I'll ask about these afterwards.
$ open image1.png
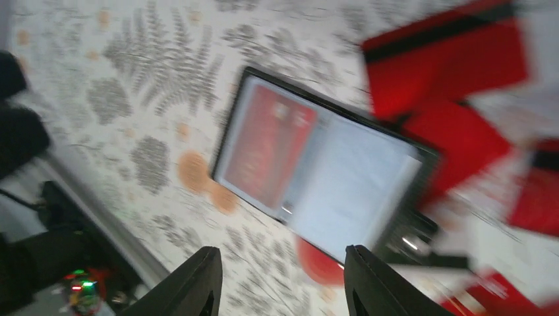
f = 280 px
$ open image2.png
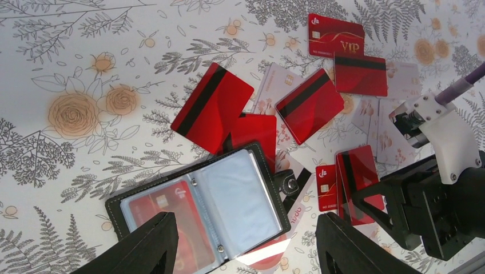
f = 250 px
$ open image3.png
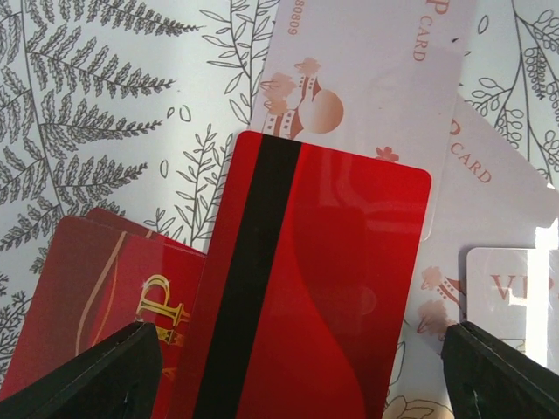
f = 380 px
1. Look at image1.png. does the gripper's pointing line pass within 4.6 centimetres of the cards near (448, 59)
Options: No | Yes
No
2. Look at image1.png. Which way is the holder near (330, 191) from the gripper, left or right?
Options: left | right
right
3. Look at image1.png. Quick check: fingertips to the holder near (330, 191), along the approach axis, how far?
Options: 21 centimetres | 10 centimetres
10 centimetres
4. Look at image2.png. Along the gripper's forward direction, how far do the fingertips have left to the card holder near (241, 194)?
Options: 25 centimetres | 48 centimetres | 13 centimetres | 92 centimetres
13 centimetres
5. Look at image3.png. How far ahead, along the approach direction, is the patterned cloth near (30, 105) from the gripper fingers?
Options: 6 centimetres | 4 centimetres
4 centimetres
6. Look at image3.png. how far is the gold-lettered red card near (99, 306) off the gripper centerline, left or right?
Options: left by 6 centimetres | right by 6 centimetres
left by 6 centimetres
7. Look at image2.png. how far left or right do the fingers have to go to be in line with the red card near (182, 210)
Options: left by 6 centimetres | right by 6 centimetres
left by 6 centimetres
